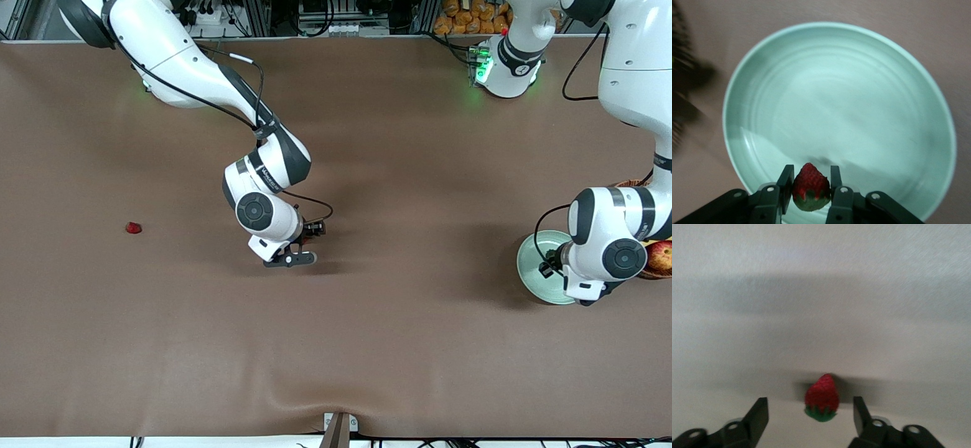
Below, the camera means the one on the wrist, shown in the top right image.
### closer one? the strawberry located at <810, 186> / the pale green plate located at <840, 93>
the strawberry

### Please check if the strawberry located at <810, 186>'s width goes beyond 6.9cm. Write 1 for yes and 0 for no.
0

